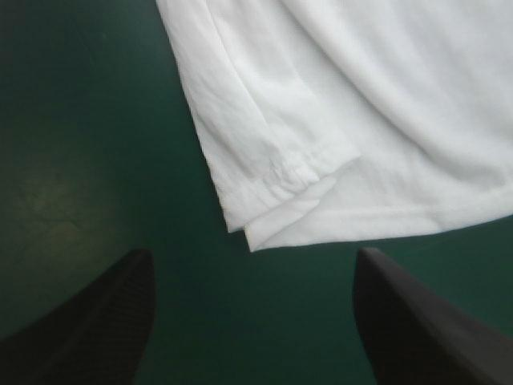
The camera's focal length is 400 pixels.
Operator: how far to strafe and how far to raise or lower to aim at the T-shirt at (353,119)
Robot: To face the T-shirt head-on, the hand should translate 5.5 cm to the right and 2.1 cm up.
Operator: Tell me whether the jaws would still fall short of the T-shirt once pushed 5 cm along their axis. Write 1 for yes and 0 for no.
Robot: 1
